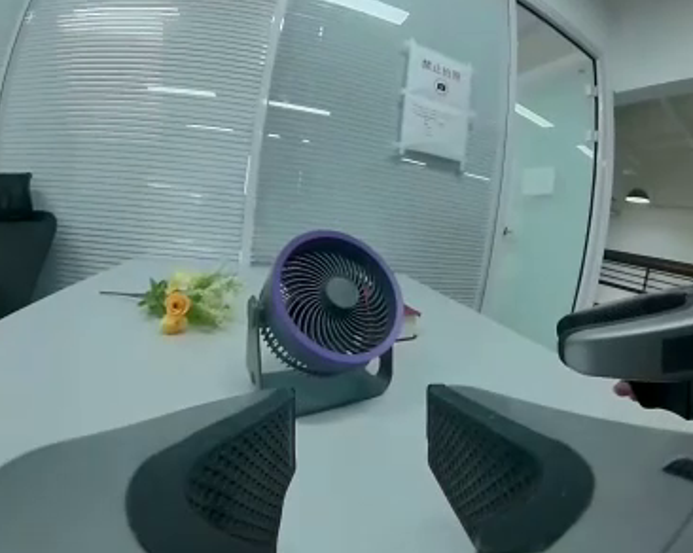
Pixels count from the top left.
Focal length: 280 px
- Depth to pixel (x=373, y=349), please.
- about 283 millimeters
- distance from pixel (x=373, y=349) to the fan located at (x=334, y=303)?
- about 61 millimeters
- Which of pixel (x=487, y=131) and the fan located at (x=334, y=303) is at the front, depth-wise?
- the fan located at (x=334, y=303)
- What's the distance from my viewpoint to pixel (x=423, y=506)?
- about 197 millimeters
